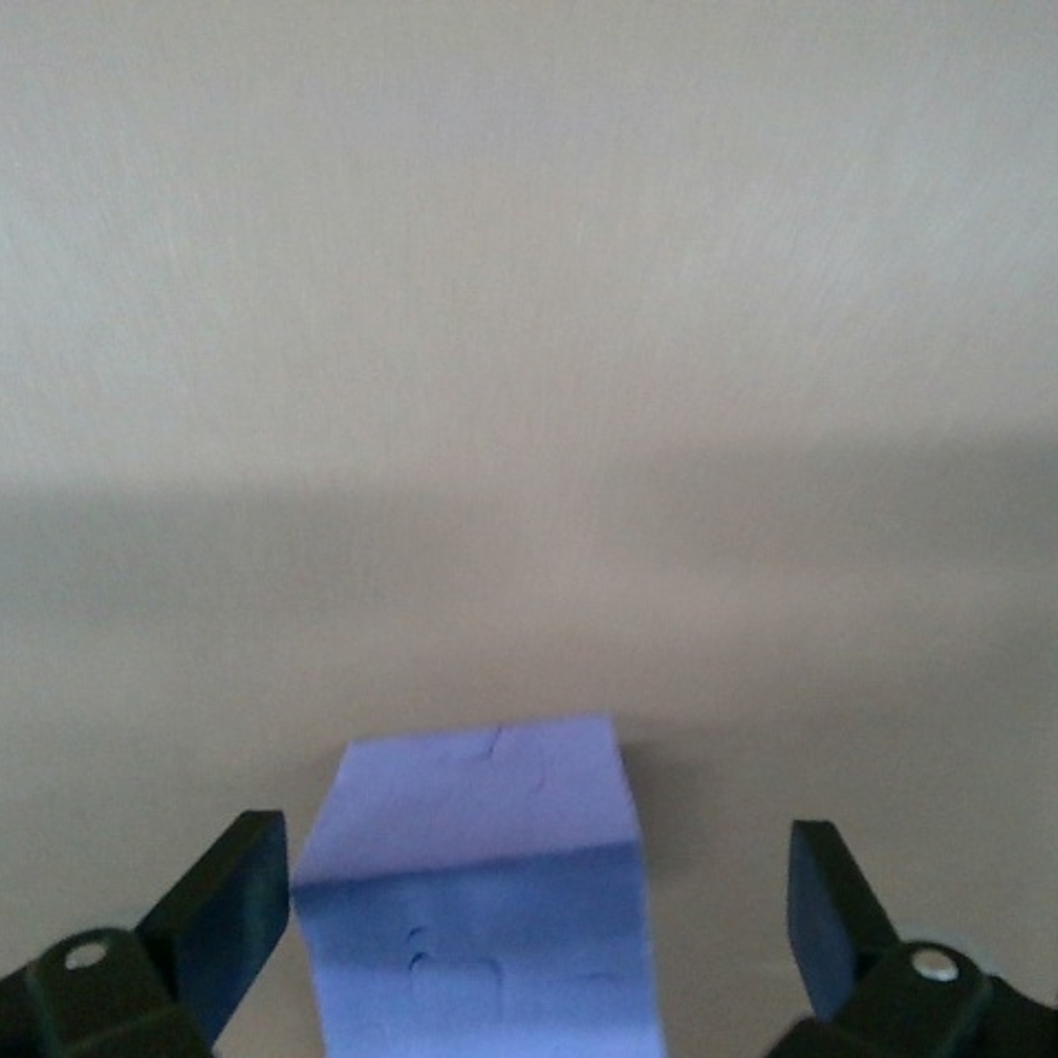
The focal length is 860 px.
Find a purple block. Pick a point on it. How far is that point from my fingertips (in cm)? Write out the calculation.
Where the fingertips would meet: at (539, 861), depth ≈ 16.4 cm
Purple block: at (470, 871), depth ≈ 14.4 cm
Ahead = object depth − fingertip depth = 14.4 − 16.4 = -2.0 cm
Right of the fingertips ≈ -1.0 cm
Down from the fingertips ≈ -0.6 cm
Straight-line distance = √(ahead² + right² + down²) = √((-2.0)² + (-1.0)² + (-0.6)²) = 2.3 cm
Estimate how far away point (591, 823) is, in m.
0.154
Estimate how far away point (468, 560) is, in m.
0.198
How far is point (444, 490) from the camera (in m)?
0.194
